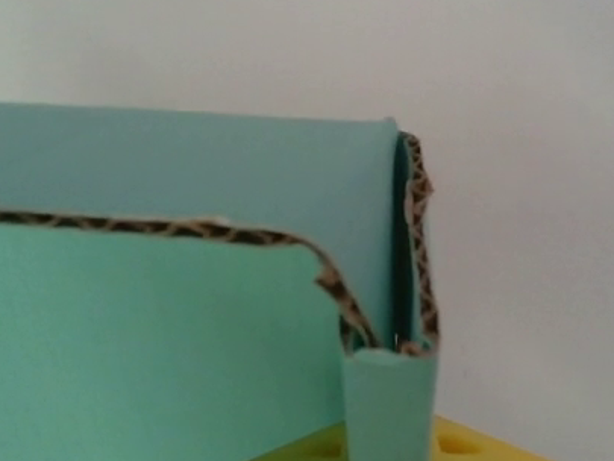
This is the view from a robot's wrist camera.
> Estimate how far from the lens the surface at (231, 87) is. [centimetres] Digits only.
23.8
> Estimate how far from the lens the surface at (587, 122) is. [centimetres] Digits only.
24.5
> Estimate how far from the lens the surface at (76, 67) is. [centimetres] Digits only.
23.5
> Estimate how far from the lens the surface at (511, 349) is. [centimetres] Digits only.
22.7
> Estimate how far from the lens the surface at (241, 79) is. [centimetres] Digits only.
23.8
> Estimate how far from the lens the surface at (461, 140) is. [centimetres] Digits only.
24.0
